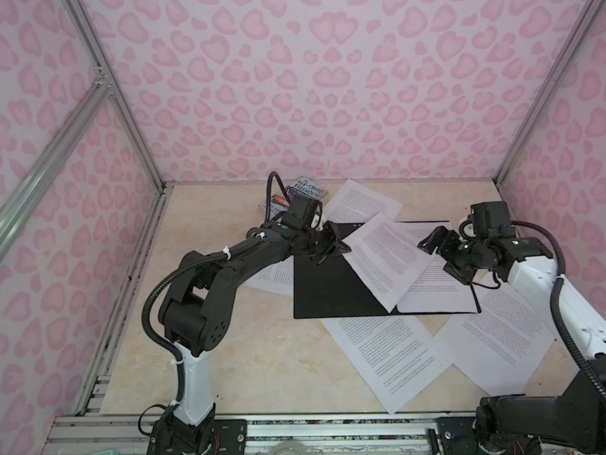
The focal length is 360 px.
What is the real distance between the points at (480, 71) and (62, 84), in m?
1.041
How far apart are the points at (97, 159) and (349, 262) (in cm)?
71.1
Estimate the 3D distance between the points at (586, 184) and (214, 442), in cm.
106.2
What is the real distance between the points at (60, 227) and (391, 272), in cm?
81.1
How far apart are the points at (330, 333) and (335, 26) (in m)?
0.768
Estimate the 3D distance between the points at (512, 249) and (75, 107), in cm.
97.9
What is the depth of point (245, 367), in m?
0.850
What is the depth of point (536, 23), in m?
0.875
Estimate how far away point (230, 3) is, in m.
0.846
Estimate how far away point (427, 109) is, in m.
1.066
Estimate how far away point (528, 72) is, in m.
0.973
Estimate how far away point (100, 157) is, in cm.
96.1
